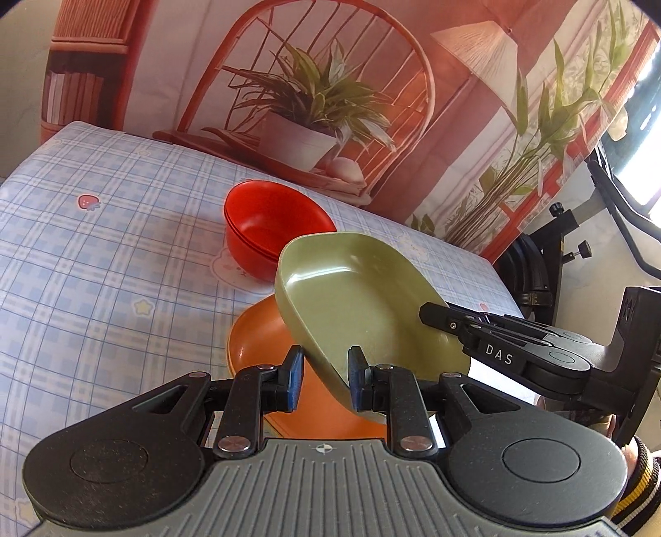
**Okay, the green plate seen at <359, 298> versus the black stand seen at <557, 231>: which one's closer to the camera? Format: JSON**
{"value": "green plate"}

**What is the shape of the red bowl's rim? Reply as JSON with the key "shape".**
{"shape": "round"}

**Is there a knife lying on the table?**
No, there isn't.

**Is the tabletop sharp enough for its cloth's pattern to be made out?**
Yes, the image is clear enough to make out the pattern on the cloth.

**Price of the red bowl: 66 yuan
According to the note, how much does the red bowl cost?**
The red bowl costs 66 yuan.

